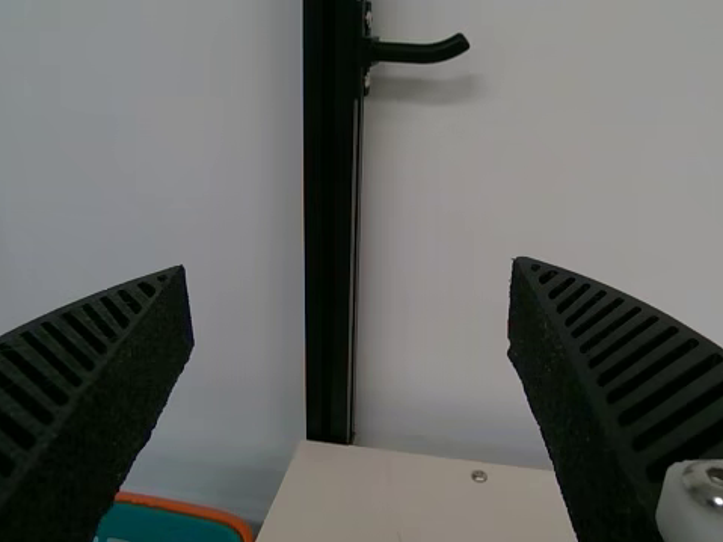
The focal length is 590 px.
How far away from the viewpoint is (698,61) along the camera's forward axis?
442mm

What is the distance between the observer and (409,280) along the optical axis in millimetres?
550

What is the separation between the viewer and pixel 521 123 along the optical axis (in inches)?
19.00

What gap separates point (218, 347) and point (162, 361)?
0.506m

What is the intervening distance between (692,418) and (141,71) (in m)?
0.528

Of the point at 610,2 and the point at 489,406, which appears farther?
the point at 489,406

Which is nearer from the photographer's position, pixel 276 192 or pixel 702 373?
pixel 702 373

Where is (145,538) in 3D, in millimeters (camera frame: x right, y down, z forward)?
(-200, 248, 563)

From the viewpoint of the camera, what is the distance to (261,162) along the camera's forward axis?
0.524 metres

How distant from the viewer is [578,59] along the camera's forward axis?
0.457 m

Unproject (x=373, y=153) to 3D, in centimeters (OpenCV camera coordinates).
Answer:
(1.1, -10.3, 51.2)

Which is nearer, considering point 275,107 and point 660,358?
point 660,358

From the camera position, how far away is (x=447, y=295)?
550 millimetres

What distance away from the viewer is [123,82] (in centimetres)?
51.8

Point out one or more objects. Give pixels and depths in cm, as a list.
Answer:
- black post (332, 175): 47.2 cm

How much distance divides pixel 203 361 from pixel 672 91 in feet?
1.657

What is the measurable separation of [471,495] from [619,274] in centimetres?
23.6

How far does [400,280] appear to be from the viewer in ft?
1.811
